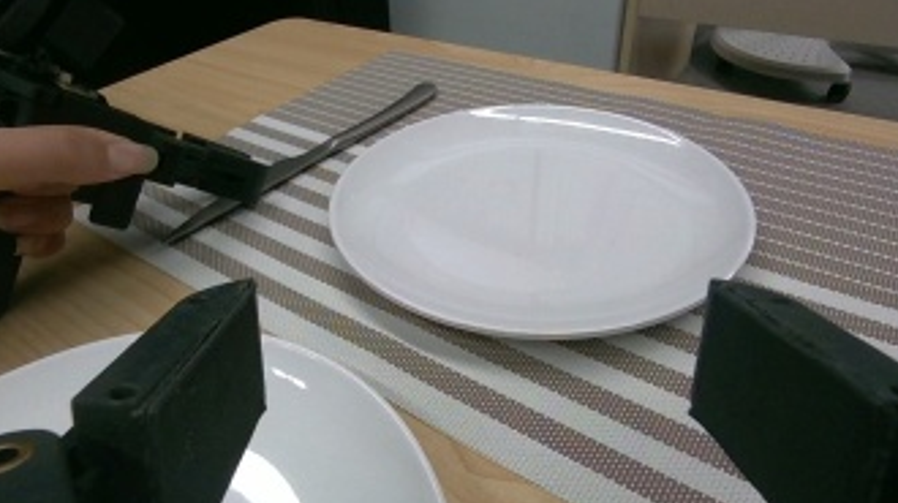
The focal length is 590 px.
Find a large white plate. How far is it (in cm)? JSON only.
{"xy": [540, 221], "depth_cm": 29.8}
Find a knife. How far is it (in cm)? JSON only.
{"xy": [287, 167], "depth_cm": 35.5}
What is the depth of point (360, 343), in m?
0.24
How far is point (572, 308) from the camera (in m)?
0.24
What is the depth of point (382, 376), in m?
0.23
